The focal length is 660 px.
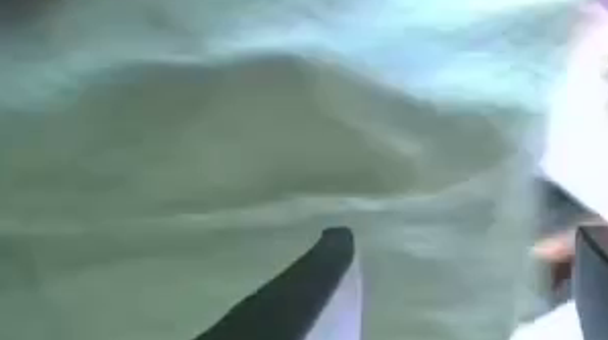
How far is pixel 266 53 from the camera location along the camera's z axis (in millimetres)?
146

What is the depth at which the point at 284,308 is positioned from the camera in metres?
0.077

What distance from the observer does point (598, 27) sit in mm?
220

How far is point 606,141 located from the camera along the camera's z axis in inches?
8.64

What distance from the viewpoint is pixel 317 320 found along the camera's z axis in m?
0.075
